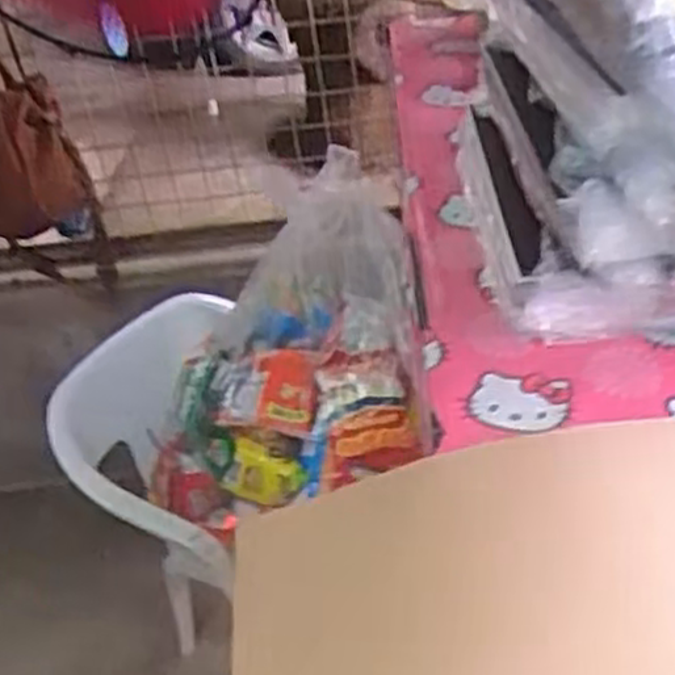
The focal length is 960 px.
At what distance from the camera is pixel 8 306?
1905mm

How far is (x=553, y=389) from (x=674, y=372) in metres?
0.100

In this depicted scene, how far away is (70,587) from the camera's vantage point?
6.227ft

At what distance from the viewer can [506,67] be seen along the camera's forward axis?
1.029 meters

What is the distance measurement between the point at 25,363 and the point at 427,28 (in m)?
1.014

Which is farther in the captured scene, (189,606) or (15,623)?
(15,623)

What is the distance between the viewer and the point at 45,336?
192.6 centimetres

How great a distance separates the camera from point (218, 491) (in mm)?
1366

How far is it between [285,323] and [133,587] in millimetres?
704

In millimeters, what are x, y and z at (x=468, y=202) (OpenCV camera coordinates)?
(138, -140, 1023)

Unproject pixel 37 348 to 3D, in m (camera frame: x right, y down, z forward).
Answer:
(-0.579, 0.026, 1.934)

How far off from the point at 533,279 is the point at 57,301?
127.8 cm

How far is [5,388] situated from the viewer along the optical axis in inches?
77.33

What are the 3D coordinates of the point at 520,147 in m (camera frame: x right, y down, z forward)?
(0.182, -0.186, 0.961)

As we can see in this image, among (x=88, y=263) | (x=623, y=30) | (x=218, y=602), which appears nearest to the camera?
(x=623, y=30)

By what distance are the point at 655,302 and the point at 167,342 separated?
1.011 m

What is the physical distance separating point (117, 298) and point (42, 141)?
0.349 metres

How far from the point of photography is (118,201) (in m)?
1.883

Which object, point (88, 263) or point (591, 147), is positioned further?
point (88, 263)

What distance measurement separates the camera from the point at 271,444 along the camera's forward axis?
1.267 m

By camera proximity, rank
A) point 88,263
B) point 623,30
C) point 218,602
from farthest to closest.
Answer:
point 88,263
point 218,602
point 623,30

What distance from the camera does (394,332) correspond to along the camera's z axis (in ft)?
4.181

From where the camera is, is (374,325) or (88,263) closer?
(374,325)
